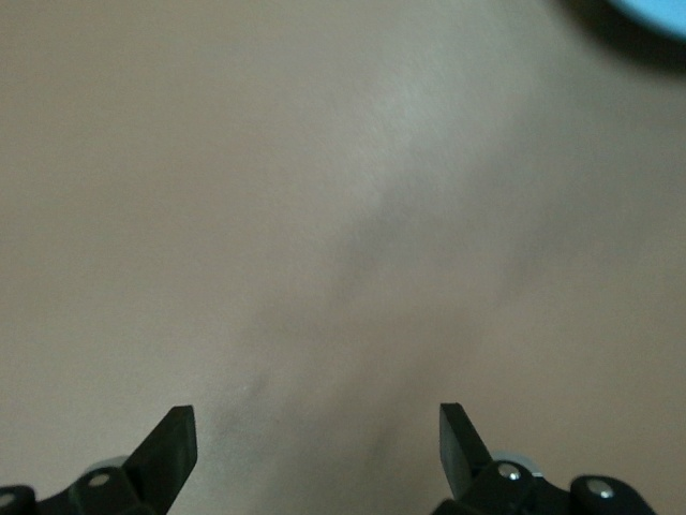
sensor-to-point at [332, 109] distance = 24 cm
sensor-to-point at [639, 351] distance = 23 cm
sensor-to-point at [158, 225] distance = 25 cm
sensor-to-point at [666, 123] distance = 23 cm
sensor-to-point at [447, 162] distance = 24 cm
